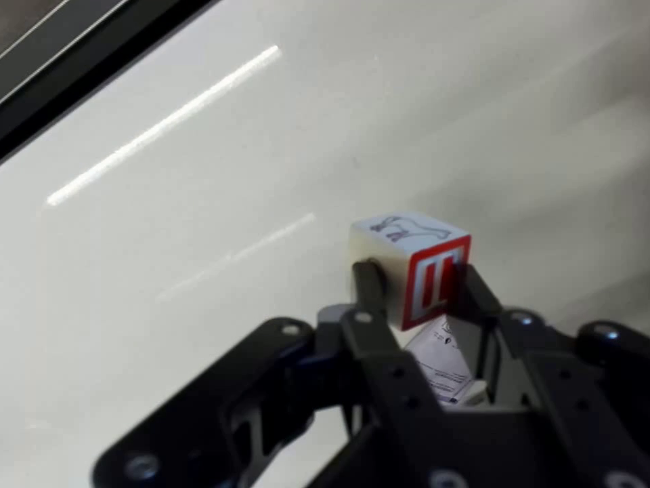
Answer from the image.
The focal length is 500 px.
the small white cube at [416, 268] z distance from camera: 15.8 centimeters
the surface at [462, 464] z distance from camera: 7.3 centimeters
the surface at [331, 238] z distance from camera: 28.9 centimeters
